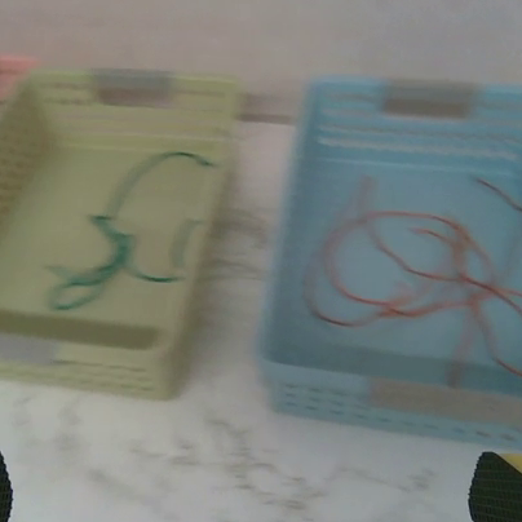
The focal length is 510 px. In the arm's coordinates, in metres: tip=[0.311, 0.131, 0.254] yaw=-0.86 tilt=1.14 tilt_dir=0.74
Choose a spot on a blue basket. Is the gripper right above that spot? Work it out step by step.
Blue basket: at (423, 141)
Spot straight below the gripper: below the picture
Offset right in the picture ≈ 0.154 m
Offset up in the picture ≈ 0.360 m
Picture right, in the arm's axes = (cos(yaw), sin(yaw)) = (cos(-0.86), sin(-0.86)) = (0.652, -0.758)
Picture up, in the arm's axes = (-sin(yaw), cos(yaw)) = (0.758, 0.652)
Move = offset right * picture right + offset up * picture up = 0.154 * (0.652, -0.758) + 0.360 * (0.758, 0.652) = (0.373, 0.118) m
New position = tip + move = (0.311, 0.131) + (0.373, 0.118) = (0.684, 0.249) m
Length of the move = sqrt(0.373^2 + 0.118^2) = 0.391 m
Lined up (within 0.02 m)? 0.391 >= 0.02, so no
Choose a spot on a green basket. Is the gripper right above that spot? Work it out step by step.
Green basket: at (32, 219)
Spot straight below the gripper: below the picture
Offset right in the picture ≈ -0.206 m
Offset up in the picture ≈ 0.314 m
Picture right, in the arm's axes = (cos(yaw), sin(yaw)) = (cos(-0.86), sin(-0.86)) = (0.652, -0.758)
Picture up, in the arm's axes = (-sin(yaw), cos(yaw)) = (0.758, 0.652)
Move = offset right * picture right + offset up * picture up = -0.206 * (0.652, -0.758) + 0.314 * (0.758, 0.652) = (0.104, 0.361) m
New position = tip + move = (0.311, 0.131) + (0.104, 0.361) = (0.415, 0.492) m
Length of the move = sqrt(0.104^2 + 0.361^2) = 0.376 m
Lined up (within 0.02 m)? 0.376 >= 0.02, so no
